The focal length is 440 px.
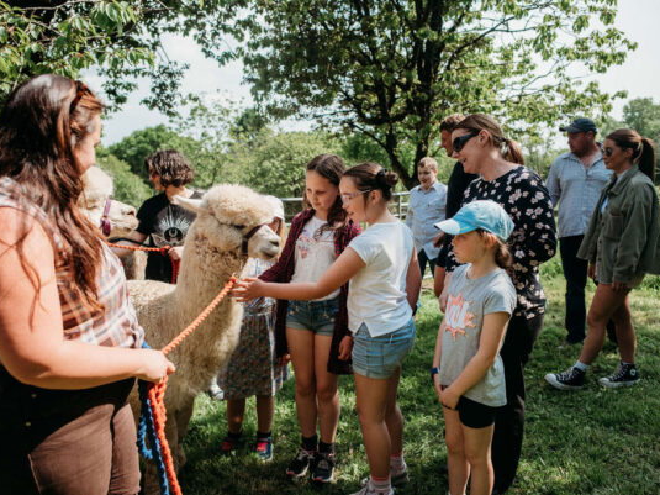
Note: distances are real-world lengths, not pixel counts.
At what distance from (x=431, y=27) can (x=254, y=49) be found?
13.8ft

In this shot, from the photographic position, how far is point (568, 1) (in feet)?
34.0

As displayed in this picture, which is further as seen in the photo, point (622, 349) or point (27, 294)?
point (622, 349)

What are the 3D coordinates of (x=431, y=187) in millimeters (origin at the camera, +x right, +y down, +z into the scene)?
(1444, -864, 6368)

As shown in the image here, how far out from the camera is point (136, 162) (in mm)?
66039

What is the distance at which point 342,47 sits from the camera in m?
10.3

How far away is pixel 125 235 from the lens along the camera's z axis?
12.4 ft

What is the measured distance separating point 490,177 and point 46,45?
5.02 m

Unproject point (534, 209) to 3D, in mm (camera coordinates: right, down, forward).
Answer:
(1119, -209, 2447)

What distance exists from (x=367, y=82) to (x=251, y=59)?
2776 mm

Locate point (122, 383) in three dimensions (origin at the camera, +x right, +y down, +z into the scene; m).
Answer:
(-0.66, 0.43, 1.41)

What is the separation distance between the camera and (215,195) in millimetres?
2716

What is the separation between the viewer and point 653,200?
3912 millimetres

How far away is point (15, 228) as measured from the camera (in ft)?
3.29

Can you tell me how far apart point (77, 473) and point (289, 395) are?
10.1 feet

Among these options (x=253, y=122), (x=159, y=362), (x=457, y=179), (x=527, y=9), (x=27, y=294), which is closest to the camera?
(x=27, y=294)

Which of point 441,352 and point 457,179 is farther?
point 457,179

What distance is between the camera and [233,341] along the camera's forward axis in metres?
2.80

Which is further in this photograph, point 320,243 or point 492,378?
point 320,243

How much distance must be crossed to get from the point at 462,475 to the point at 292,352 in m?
1.19

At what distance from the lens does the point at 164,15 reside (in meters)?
8.35

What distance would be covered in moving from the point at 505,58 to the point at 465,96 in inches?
128

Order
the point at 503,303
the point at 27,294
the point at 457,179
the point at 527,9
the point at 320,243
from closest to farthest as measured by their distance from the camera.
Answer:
the point at 27,294 < the point at 503,303 < the point at 320,243 < the point at 457,179 < the point at 527,9
